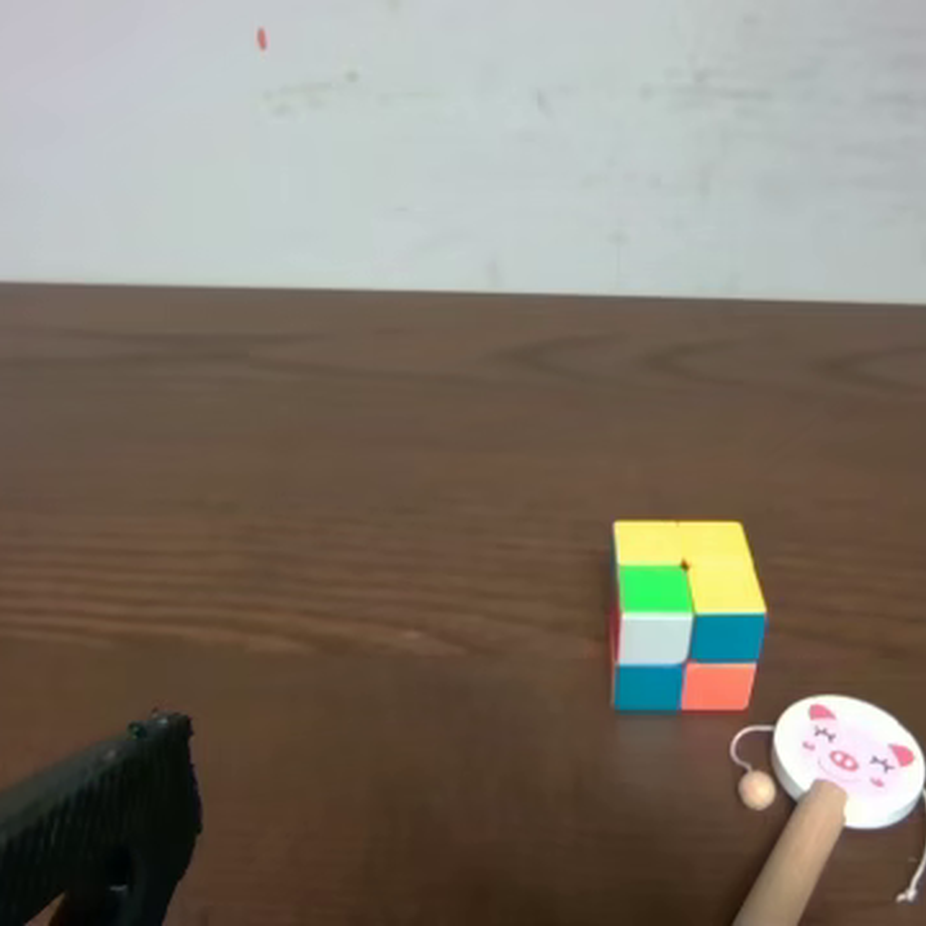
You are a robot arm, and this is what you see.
- If the multicoloured cube seen at (x=690, y=613) were shoved straight away from the pig-face rattle drum, which way would it slide in the camera's view, left or right?
- left
- If the arm slides the multicoloured cube seen at (x=690, y=613) to the right in the image, does that move it away from or toward the pig-face rattle drum?
- toward
